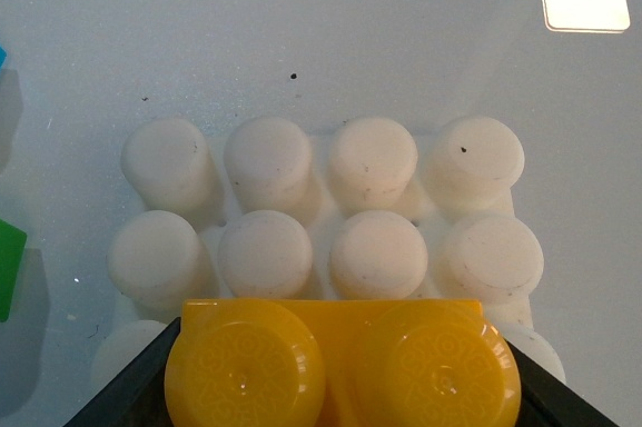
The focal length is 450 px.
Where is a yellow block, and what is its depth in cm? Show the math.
Position in the image: (272, 379)
Opposite edges: (165, 383), (519, 383)
Span in pixels = 519 - 165 = 354 px
Real span ≈ 5.7 cm
Depth = focal length * real span / span in pixels = 450 * 5.7 / 354 = 7.2 cm
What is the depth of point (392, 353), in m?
0.07
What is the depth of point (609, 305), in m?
0.14
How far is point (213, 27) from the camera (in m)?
0.18
